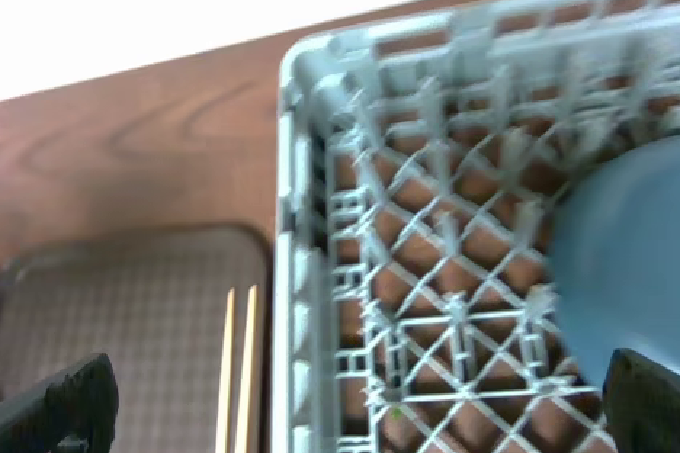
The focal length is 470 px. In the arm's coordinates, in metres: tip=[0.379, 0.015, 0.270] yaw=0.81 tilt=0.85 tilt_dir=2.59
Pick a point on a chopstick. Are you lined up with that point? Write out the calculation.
Chopstick: at (241, 442)
Spot straight below the gripper: (450, 411)
Offset right in the image ≈ -0.162 m
Offset up in the image ≈ -0.024 m
Image right, in the arm's axes = (cos(yaw), sin(yaw)) = (cos(0.81), sin(0.81)) = (0.689, 0.724)
Image up, in the arm's axes = (-sin(yaw), cos(yaw)) = (-0.724, 0.689)
Move = offset right × image right + offset up × image up = -0.162 × (0.689, 0.724) + (-0.024) × (-0.724, 0.689) = (-0.094, -0.134) m
New position = tip + move = (0.379, 0.015) + (-0.094, -0.134) = (0.285, -0.119) m
Length of the move = √((-0.094)² + (-0.134)²) = 0.164 m
Lined up (within 0.02 m)? 0.164 ≥ 0.02, so no
